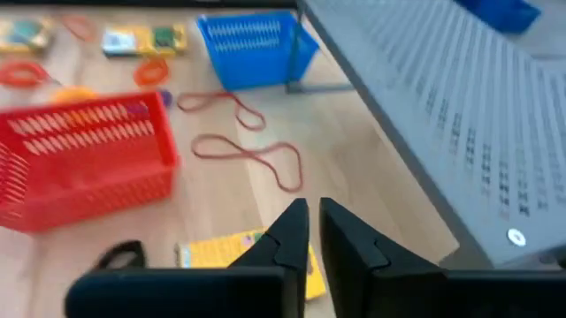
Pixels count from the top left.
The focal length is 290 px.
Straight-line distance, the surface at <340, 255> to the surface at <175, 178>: 0.263 metres.
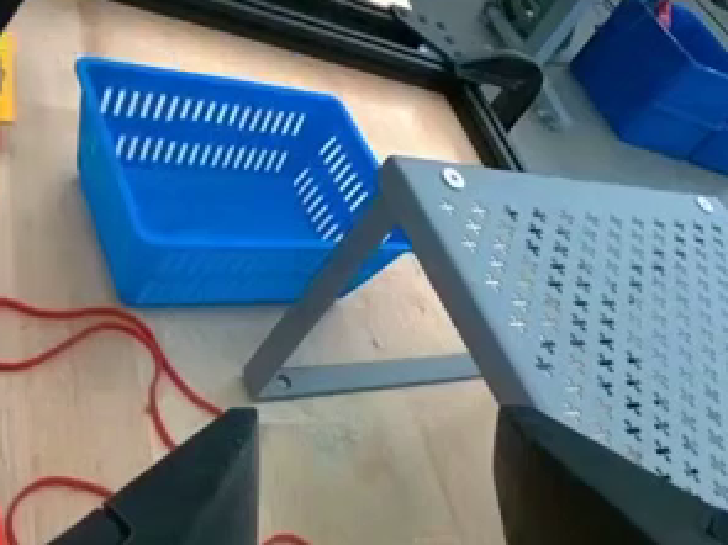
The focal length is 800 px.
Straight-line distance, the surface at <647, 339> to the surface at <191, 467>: 0.232 metres.
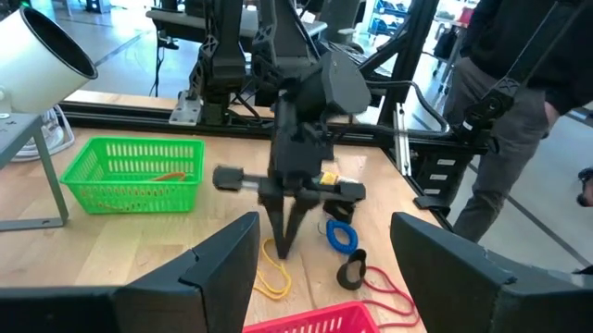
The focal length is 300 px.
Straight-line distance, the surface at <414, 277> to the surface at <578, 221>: 2.753 metres.
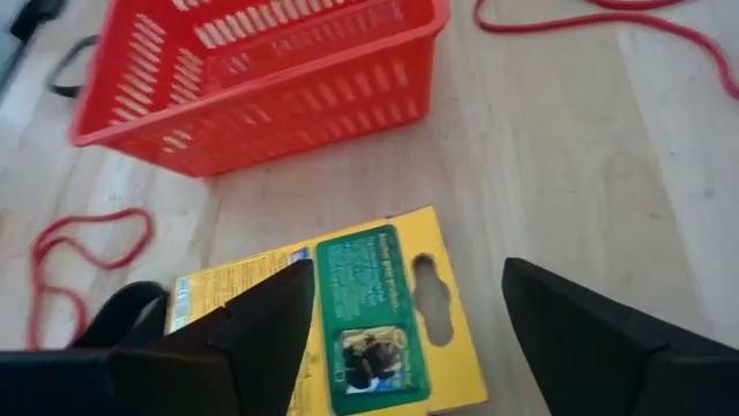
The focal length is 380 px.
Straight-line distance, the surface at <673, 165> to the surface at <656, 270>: 0.041 metres.
